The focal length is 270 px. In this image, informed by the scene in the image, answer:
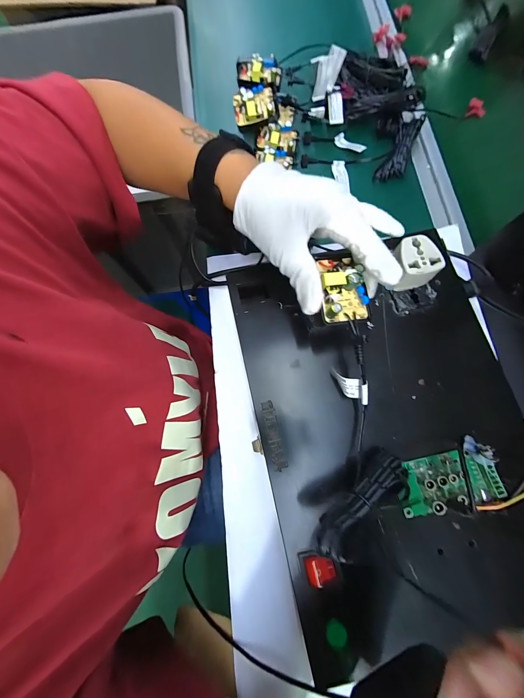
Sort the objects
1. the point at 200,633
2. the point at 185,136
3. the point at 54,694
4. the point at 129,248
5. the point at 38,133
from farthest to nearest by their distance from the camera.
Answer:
the point at 129,248 → the point at 200,633 → the point at 185,136 → the point at 38,133 → the point at 54,694

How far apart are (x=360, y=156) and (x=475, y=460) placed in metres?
0.388

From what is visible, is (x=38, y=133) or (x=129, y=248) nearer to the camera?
(x=38, y=133)

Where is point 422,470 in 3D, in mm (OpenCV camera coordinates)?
(135, 102, 228)

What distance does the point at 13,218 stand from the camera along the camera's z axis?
16.7cm

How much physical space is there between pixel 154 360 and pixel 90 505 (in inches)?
4.33

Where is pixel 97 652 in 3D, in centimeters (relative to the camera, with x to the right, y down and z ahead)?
(-10.4, 19.1, 17.1)

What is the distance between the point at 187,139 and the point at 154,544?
1.085ft

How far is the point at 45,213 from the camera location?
7.40 inches

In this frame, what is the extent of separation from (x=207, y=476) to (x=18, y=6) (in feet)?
3.813

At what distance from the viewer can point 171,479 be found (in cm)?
25.4

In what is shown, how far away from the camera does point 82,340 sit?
0.184m

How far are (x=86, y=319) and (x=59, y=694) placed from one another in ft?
0.693

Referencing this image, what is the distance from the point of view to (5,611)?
0.445 feet

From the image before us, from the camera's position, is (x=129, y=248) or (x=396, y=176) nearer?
(x=396, y=176)

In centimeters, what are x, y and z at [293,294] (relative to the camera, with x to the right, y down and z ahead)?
(3.1, -5.4, 26.9)

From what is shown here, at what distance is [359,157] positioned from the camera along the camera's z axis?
0.374 metres

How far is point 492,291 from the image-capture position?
0.976ft

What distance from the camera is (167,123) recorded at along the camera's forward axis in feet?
0.739

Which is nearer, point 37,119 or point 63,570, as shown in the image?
point 63,570

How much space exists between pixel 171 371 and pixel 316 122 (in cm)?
39.8

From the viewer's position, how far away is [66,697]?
14.8cm

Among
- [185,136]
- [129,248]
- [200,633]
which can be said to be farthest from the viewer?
[129,248]
